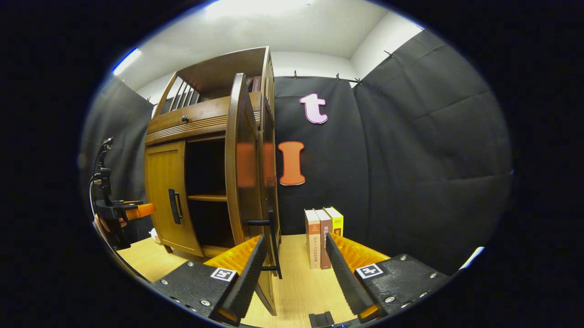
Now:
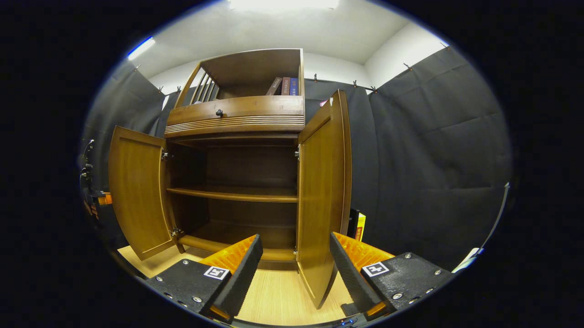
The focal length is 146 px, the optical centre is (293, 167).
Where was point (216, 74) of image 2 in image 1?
[193, 81]
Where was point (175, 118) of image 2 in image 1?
[153, 126]
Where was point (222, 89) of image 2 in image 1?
[202, 94]
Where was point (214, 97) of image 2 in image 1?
[194, 103]
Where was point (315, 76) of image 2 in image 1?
[294, 73]
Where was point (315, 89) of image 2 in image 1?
[295, 86]
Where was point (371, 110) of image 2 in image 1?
[356, 102]
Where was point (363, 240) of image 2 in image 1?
[358, 241]
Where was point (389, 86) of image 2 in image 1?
[373, 76]
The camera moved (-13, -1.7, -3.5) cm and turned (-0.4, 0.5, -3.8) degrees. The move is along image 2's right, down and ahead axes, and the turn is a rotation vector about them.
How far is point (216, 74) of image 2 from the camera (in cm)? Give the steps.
Match in image 1: (193, 81)
Lens distortion: too large to triangulate
Estimated depth ≈ 68.4 cm
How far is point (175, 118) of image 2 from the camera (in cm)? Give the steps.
Match in image 1: (153, 126)
Lens distortion: too large to triangulate
Estimated depth ≈ 43.3 cm
